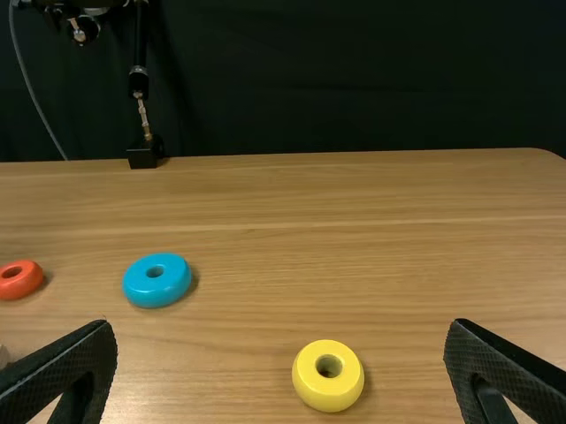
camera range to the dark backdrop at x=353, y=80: 64 centimeters.
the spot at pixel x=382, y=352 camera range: 26 centimeters.
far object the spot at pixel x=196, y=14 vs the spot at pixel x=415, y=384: The spot at pixel x=196, y=14.
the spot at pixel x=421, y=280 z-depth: 33 centimeters.
